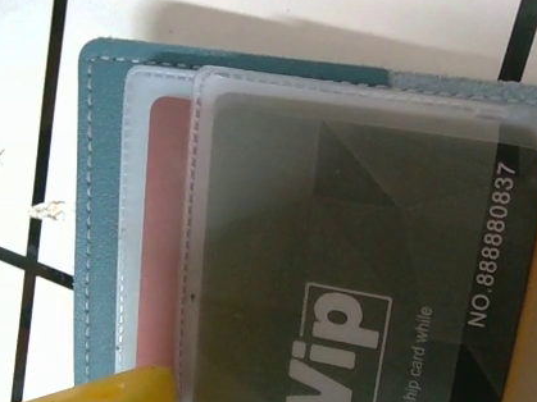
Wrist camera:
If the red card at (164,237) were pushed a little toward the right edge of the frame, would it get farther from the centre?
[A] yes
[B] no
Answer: [B]
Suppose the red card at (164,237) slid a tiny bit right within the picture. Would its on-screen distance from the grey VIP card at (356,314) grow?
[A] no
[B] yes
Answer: [A]
